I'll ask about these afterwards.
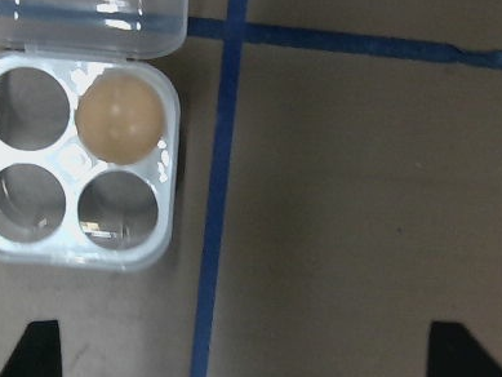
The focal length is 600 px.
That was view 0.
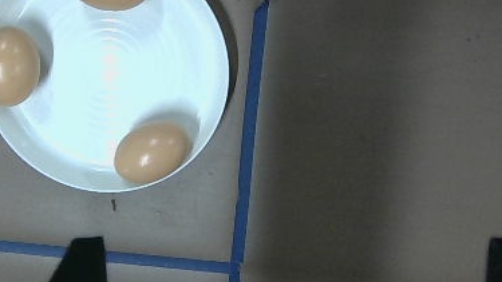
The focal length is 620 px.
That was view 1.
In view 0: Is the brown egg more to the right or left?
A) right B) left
B
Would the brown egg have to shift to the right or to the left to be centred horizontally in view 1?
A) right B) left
A
